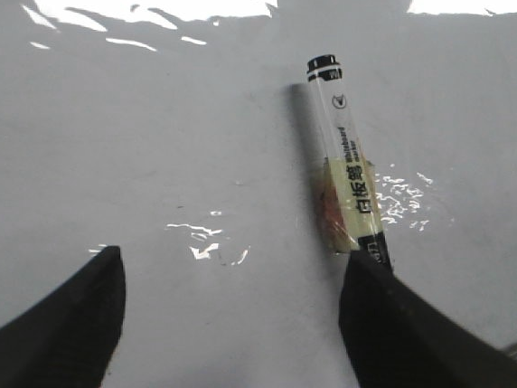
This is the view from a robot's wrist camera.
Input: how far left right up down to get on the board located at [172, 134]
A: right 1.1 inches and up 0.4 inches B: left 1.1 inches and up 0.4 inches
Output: B
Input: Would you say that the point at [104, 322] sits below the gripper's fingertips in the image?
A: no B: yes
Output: B
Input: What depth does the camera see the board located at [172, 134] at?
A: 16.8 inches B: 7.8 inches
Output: B
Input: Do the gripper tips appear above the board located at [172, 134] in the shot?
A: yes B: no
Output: B
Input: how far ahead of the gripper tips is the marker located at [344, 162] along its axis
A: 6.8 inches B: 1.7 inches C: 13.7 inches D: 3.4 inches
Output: D
